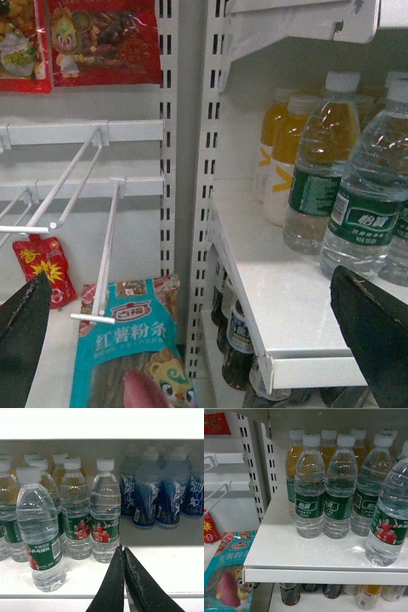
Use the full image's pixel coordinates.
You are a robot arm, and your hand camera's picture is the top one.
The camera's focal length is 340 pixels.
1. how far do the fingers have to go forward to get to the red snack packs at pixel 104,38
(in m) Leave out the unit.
0.41
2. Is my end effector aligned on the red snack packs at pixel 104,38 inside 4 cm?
no
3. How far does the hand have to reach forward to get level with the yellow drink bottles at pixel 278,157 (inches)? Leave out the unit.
14
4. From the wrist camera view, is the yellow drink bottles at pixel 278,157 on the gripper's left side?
no
